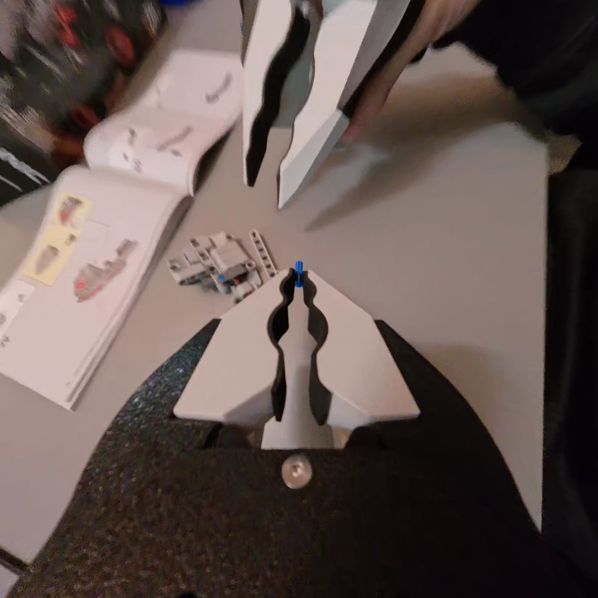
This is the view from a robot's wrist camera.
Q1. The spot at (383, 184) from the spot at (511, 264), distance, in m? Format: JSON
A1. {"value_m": 0.11}

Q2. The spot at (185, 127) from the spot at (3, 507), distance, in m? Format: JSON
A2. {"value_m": 0.34}

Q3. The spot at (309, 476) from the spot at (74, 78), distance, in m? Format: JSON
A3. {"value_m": 0.39}

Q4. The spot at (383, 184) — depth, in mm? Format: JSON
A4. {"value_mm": 211}

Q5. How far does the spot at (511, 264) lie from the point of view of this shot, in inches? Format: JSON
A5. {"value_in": 7}

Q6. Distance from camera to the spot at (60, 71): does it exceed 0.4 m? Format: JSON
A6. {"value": false}

